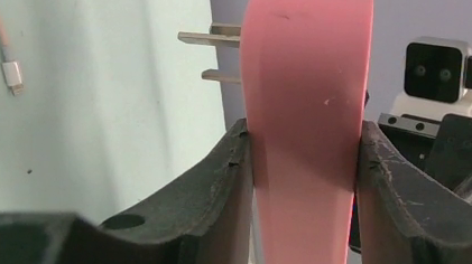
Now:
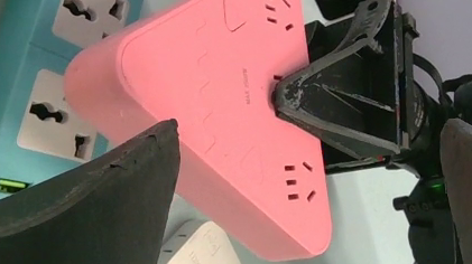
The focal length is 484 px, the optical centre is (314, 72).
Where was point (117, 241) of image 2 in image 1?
on the gripper
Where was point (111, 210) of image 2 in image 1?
on the gripper
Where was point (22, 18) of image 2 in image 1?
out of view
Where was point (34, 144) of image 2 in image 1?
out of view
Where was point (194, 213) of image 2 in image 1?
out of view
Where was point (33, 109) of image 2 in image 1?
out of view
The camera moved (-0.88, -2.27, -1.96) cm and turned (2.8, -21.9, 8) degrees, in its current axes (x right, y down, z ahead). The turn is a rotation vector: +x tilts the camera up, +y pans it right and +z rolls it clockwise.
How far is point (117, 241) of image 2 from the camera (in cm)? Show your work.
Match in image 1: it moves with the camera, so can't triangulate
Estimated depth ≈ 10.1 cm
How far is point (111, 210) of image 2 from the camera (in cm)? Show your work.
Match in image 1: it moves with the camera, so can't triangulate
Estimated depth ≈ 9.8 cm
